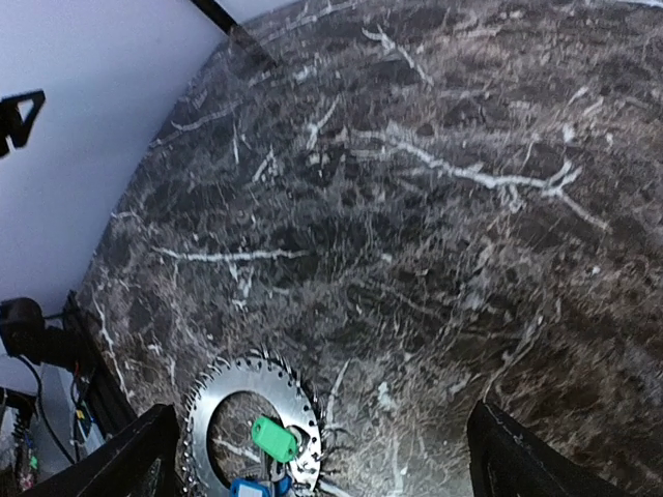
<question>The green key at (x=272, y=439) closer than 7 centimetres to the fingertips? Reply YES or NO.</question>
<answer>NO</answer>
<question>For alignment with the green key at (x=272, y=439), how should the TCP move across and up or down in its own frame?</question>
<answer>3.5 centimetres left and 13.0 centimetres down</answer>
